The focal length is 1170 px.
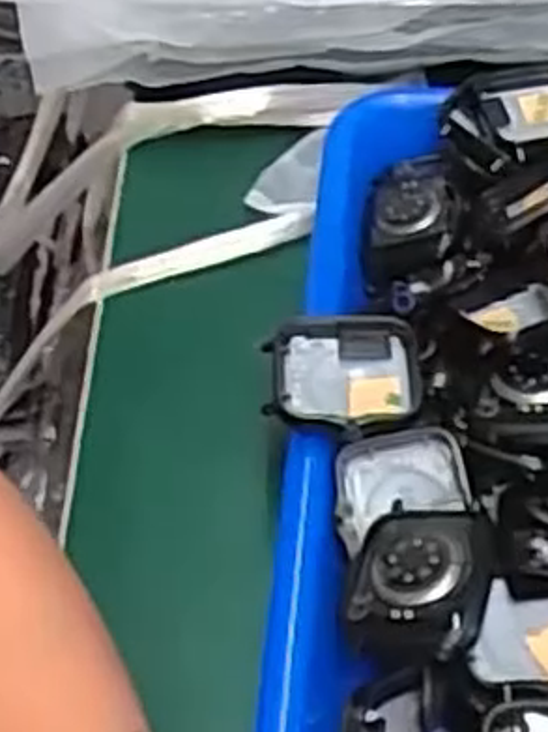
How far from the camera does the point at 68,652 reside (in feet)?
0.92

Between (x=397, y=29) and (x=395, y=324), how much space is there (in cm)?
15.0

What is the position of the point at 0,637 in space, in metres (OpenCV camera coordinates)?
(-0.061, 0.060, 0.274)

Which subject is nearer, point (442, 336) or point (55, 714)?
point (55, 714)

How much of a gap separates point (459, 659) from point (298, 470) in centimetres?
7.2

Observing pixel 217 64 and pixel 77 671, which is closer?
pixel 77 671

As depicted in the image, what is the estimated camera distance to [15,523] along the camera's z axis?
31.3cm

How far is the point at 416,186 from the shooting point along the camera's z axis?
41.3cm

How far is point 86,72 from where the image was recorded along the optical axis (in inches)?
17.96

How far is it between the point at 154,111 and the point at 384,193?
106 millimetres

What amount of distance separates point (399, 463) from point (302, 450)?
29mm

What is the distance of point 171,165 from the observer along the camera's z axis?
1.545 feet

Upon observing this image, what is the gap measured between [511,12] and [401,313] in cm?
15.5

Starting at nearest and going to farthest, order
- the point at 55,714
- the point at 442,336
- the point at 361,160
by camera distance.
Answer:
1. the point at 55,714
2. the point at 442,336
3. the point at 361,160

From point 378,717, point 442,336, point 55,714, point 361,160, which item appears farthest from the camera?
point 361,160

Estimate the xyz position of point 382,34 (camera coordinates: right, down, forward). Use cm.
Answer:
(4.3, -13.1, 44.9)

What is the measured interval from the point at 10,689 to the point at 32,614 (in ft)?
0.08

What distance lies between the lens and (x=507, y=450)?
339 millimetres

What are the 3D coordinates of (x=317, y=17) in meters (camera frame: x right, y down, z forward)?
(0.016, -0.135, 0.441)

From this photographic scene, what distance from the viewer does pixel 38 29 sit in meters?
0.46

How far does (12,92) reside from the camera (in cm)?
165.8

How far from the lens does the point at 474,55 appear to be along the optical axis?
18.04 inches

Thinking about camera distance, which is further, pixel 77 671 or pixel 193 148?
pixel 193 148
